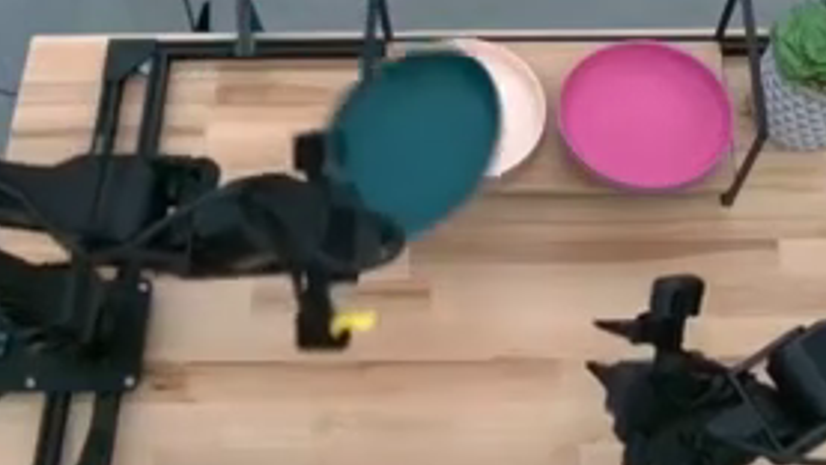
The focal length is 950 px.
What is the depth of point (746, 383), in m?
0.741
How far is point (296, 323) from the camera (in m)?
0.787
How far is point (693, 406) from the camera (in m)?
0.798
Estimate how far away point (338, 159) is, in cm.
77.0
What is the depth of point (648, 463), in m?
0.843
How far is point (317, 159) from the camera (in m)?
0.772
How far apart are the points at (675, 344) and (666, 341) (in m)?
0.010
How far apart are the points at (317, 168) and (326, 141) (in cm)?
2.3
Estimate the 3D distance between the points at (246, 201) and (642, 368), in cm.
35.8
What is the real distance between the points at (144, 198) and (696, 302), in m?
0.464
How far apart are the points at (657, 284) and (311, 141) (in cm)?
31.8
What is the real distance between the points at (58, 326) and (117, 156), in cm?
30.0
